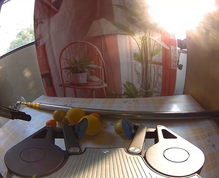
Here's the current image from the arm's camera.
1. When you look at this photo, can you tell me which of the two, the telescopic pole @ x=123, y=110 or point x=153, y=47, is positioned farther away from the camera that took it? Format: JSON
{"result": "point x=153, y=47"}
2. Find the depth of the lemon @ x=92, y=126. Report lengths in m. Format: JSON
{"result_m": 0.252}
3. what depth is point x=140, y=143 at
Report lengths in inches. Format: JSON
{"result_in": 2.5}
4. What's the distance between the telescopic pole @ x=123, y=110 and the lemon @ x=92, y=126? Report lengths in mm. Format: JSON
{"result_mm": 115}
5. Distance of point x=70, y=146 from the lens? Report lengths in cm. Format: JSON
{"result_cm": 6.1}
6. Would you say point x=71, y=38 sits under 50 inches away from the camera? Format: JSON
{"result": true}
